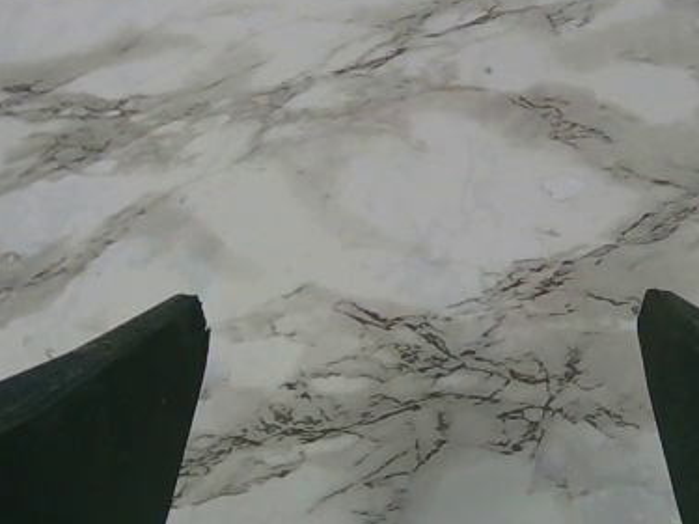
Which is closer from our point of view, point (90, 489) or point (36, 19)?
point (90, 489)

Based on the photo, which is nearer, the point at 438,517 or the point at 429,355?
the point at 438,517

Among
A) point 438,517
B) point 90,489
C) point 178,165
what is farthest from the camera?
point 178,165

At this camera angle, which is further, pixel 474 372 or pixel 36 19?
pixel 36 19

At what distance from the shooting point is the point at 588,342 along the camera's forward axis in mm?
213

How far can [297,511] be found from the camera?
209mm

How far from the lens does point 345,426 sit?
0.717ft

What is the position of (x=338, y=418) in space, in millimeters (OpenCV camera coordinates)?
(-3, 46, 221)

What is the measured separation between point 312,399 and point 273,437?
0.01m

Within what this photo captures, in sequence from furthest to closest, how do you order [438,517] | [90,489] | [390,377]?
[390,377]
[438,517]
[90,489]

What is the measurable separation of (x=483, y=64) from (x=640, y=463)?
6.40 inches

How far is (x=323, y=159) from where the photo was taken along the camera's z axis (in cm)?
27.5

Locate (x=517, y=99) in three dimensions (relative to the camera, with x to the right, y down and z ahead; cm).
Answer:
(6.3, -6.1, 26.9)

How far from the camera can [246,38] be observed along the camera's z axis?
12.69 inches

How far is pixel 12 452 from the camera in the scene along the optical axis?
0.09m

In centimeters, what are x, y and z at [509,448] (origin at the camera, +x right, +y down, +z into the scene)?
(4.5, 5.2, 20.3)

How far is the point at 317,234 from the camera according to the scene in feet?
0.85

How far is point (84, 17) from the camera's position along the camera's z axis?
0.36 metres

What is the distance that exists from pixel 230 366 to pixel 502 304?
0.286 ft

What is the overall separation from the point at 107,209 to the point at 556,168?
166 millimetres

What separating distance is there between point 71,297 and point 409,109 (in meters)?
0.14

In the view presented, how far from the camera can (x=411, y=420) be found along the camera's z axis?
0.704ft
